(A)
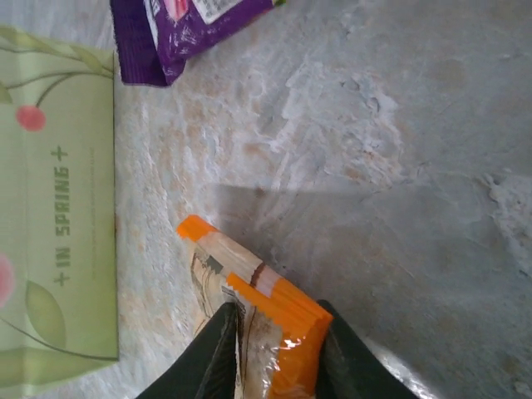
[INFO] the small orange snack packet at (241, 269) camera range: 9.4 cm
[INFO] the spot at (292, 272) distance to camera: 11.5 cm
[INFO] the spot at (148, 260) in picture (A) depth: 18.7 cm
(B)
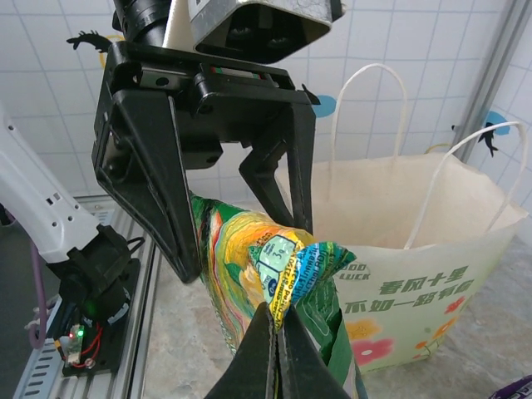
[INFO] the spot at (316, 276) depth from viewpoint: 8.0 cm
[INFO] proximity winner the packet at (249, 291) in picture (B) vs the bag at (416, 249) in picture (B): The packet
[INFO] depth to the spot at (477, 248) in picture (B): 27.1 cm
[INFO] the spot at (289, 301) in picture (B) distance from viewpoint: 8.0 cm
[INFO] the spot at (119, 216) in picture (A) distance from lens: 21.0 cm
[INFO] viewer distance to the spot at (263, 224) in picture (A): 12.4 cm
